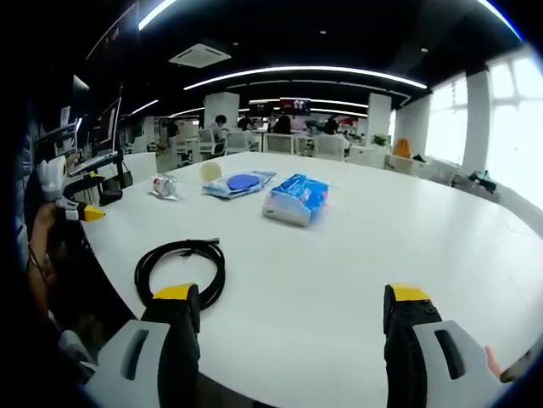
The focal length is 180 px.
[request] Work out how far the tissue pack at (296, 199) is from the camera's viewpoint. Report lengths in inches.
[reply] Depth: 12.9 in.
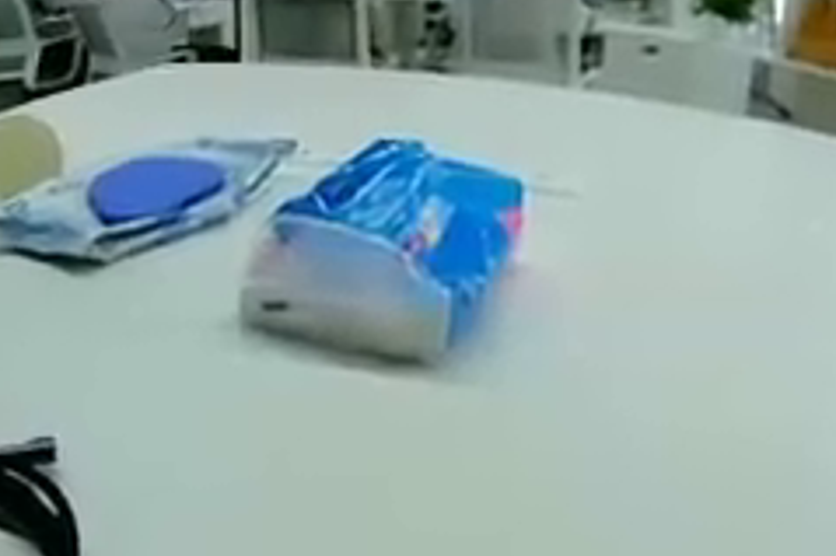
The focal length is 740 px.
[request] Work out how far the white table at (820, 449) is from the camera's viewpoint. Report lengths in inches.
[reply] Depth: 10.1 in.
